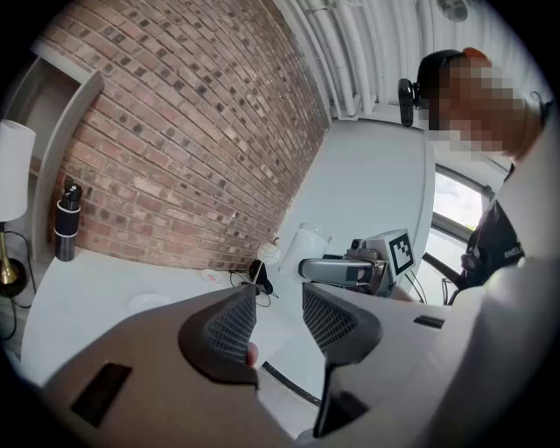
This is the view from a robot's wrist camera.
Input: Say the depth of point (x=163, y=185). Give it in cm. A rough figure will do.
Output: 44 centimeters, roughly.
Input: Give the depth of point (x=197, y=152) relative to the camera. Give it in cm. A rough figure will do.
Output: Its depth is about 50 centimeters.
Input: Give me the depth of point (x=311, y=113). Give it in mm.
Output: Somewhere near 997 millimeters.
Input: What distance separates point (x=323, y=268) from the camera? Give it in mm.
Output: It's roughly 151 millimeters from the lens.
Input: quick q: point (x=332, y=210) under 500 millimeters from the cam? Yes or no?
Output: No
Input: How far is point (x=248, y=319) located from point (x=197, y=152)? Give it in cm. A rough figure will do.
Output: It comes to 66 centimeters.
